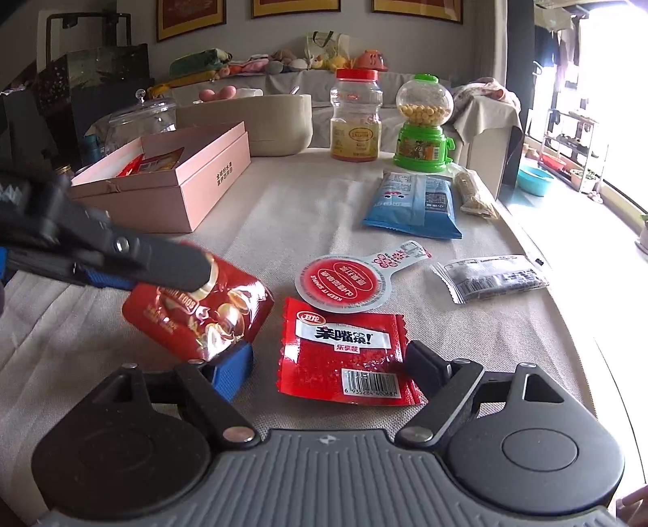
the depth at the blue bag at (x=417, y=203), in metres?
0.286
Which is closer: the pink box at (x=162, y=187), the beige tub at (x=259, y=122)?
pink box
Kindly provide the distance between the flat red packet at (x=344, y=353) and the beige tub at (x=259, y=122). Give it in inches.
15.8
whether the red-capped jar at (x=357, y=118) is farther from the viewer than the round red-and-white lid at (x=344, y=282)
Yep.
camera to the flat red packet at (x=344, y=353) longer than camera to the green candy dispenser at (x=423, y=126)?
Nope.
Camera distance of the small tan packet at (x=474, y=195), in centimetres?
30.3
